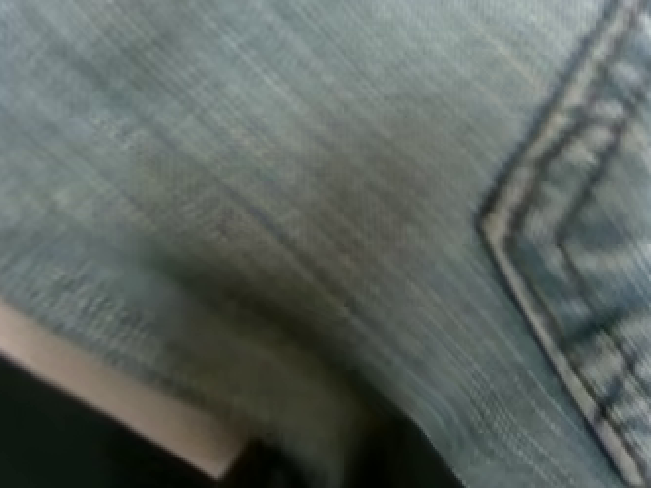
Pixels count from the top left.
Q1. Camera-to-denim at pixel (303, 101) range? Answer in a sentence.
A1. It's about 122 mm away.

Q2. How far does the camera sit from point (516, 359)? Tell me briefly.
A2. Maybe 124 mm.

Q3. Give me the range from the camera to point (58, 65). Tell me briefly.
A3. About 118 mm from the camera.

